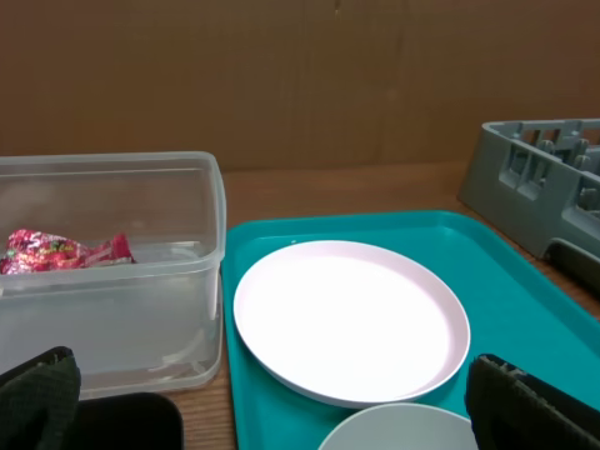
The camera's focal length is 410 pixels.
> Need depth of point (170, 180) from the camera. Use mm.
383
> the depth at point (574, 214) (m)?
0.426
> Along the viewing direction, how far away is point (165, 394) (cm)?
27.3
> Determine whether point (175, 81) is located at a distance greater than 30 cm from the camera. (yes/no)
Yes
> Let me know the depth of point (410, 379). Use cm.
29.2
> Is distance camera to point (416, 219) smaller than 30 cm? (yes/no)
No
